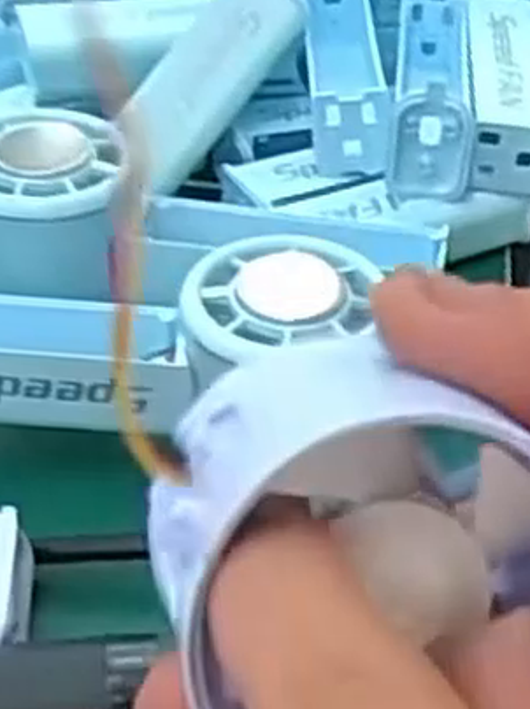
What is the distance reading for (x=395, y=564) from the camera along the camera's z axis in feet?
0.485

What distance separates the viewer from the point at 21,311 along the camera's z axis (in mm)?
369

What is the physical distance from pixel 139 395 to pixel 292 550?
0.725 ft

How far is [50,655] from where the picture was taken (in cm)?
28.0

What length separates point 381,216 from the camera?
0.443 meters

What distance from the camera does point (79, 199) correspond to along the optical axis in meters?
0.380

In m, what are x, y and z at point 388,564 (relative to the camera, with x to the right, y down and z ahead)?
(0.014, 0.024, 0.147)

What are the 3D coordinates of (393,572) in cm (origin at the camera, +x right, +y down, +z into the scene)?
(1.5, 2.5, 14.7)

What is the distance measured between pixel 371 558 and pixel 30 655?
0.153m

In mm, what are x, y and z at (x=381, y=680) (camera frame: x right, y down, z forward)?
(10, 28, 110)

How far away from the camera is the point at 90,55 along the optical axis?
479 mm

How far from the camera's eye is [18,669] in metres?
0.277

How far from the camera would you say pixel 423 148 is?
17.26 inches

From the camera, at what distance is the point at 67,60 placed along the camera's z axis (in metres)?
0.476
